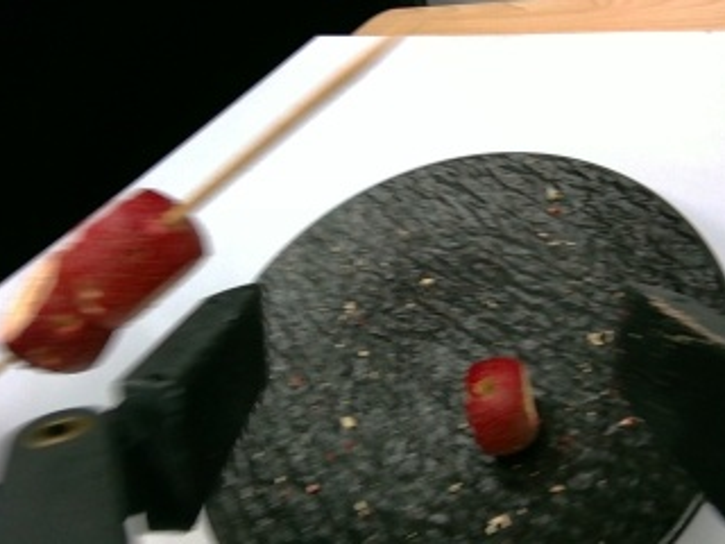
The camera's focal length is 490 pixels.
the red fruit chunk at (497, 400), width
2.0 cm.
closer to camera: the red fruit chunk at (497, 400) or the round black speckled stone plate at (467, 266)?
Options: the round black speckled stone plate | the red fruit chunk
the red fruit chunk
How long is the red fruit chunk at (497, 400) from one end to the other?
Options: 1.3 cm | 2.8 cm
2.8 cm
